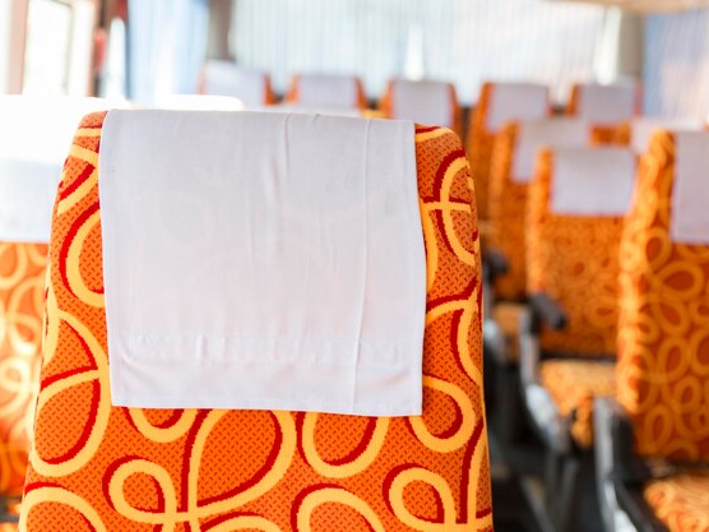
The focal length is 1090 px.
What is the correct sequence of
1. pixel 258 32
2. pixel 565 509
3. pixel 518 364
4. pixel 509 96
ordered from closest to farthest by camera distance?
pixel 565 509 → pixel 518 364 → pixel 509 96 → pixel 258 32

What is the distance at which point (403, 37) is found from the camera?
9778 mm

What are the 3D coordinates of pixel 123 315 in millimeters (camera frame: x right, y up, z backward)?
(-222, -48, -1049)

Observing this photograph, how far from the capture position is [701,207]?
5.92 feet

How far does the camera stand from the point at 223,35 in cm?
851

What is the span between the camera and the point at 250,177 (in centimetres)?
107

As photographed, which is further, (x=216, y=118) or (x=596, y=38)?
(x=596, y=38)

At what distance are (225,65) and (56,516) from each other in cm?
553

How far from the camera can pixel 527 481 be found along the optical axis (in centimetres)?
297

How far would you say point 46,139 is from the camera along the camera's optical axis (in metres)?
1.64

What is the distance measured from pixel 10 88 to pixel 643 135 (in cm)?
232

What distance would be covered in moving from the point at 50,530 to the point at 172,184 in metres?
0.36

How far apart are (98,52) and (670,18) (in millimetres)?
5943

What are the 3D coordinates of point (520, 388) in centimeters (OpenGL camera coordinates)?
(44, -32, -287)

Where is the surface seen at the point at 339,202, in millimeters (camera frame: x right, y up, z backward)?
(-14, 62, -1067)

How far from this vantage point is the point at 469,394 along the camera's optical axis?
1077 mm

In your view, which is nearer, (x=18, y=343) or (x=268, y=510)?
(x=268, y=510)

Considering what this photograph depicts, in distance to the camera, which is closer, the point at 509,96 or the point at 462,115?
the point at 509,96

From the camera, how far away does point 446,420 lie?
1.08m

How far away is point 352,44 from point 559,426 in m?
7.68

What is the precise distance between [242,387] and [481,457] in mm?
246

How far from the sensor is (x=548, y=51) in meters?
9.91

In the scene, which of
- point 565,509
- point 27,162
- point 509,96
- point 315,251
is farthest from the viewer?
point 509,96
